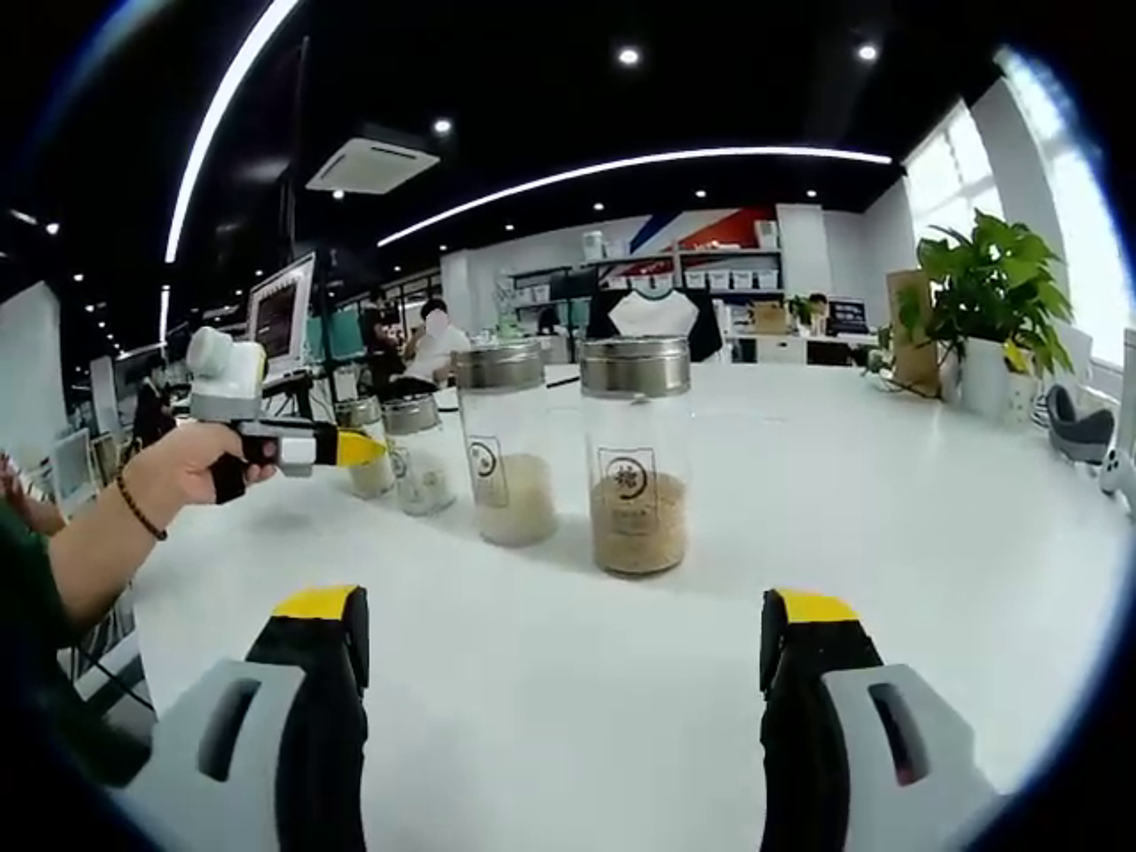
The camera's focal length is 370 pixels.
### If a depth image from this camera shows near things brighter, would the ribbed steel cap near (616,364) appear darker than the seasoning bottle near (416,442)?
no

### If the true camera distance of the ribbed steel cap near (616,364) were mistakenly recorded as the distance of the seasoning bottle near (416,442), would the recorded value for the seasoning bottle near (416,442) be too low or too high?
too low

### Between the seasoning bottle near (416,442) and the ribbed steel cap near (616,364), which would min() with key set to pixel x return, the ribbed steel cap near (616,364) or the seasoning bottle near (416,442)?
the seasoning bottle

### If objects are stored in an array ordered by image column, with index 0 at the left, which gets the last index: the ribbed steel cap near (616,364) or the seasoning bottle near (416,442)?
the ribbed steel cap

